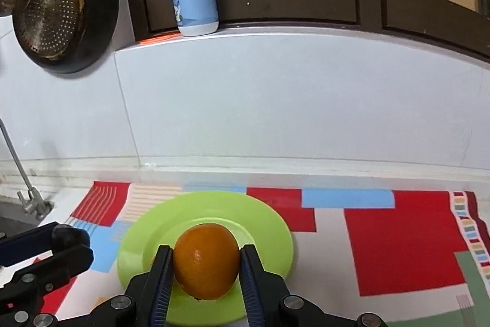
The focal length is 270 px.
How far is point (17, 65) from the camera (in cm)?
38.8
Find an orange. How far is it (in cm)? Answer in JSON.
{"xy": [206, 266], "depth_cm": 10.1}
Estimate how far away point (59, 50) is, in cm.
31.8
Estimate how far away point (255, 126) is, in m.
0.37
